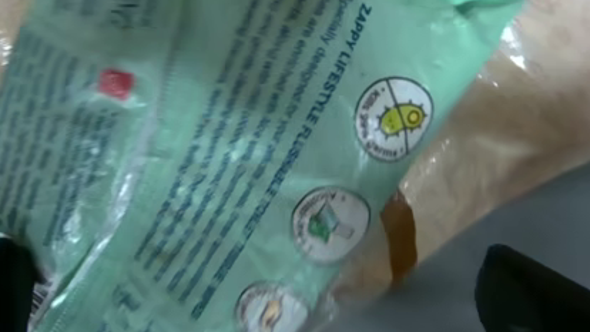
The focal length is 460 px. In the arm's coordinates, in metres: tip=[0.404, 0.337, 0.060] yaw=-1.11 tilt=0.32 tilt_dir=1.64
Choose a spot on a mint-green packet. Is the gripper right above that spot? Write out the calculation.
Mint-green packet: pixel (262, 30)
Where the gripper would land: (244, 266)
Offset right in the picture ≈ 0.005 m
Offset up in the picture ≈ 0.050 m
Picture right, in the arm's axes = (cos(yaw), sin(yaw)) = (cos(-1.11), sin(-1.11)) = (0.445, -0.896)
Picture up, in the arm's axes = (-sin(yaw), cos(yaw)) = (0.896, 0.445)
Move = offset right × picture right + offset up × picture up = 0.005 × (0.445, -0.896) + 0.050 × (0.896, 0.445) = (0.047, 0.018) m
Goal = tip + move = (0.404, 0.337) + (0.047, 0.018) = (0.451, 0.355) m
Length of the move = √(0.047² + 0.018²) = 0.050 m
Lined up (within 0.02 m)? 0.050 ≥ 0.02, so no
